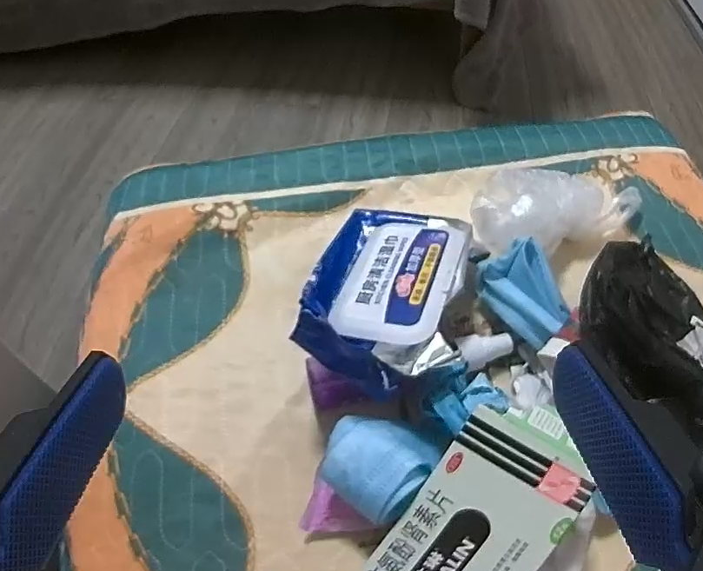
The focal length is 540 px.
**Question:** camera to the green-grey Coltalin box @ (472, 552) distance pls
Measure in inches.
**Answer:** 9

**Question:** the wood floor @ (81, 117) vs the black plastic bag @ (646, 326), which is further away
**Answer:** wood floor

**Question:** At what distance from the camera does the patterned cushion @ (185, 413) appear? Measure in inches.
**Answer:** 13

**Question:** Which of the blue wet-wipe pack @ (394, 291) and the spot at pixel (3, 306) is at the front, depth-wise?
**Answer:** blue wet-wipe pack @ (394, 291)

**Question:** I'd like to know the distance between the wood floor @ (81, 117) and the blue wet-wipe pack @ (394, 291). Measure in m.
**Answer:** 0.83

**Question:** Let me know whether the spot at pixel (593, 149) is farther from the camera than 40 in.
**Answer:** No

